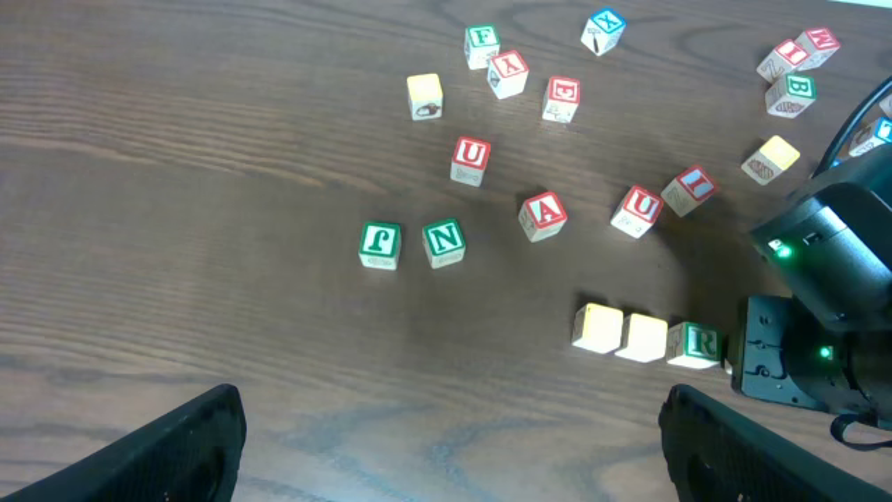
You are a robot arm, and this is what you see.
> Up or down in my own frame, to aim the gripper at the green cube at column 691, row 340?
down
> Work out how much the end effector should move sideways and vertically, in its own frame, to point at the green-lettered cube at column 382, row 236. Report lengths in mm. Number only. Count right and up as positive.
-55, -82
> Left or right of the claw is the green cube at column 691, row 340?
right
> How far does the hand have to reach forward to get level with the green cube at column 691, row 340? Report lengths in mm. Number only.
218
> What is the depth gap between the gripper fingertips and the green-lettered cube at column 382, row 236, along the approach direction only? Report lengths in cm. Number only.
27.2
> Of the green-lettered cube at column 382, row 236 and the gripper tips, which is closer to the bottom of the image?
the gripper tips
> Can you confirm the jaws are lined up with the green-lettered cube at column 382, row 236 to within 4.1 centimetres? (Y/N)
N
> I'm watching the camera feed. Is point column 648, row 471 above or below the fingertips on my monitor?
below
